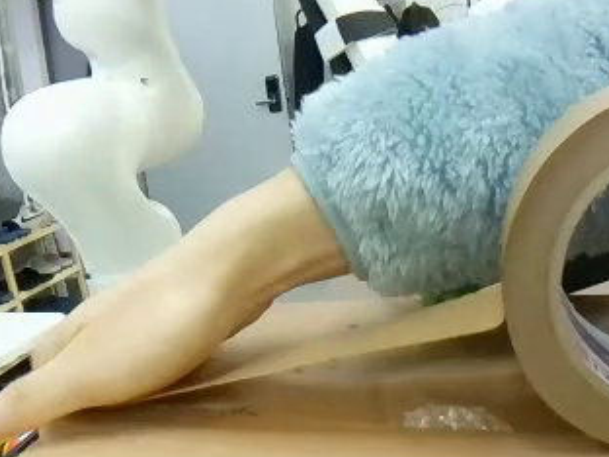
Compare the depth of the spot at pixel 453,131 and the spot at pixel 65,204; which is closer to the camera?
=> The spot at pixel 453,131
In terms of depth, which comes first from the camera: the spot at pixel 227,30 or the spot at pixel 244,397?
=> The spot at pixel 244,397
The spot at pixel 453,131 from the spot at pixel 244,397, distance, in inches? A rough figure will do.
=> 5 in
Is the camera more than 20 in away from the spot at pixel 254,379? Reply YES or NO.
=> NO
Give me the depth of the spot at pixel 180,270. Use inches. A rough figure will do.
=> 10 in
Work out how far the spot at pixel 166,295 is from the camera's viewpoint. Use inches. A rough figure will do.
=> 10 in
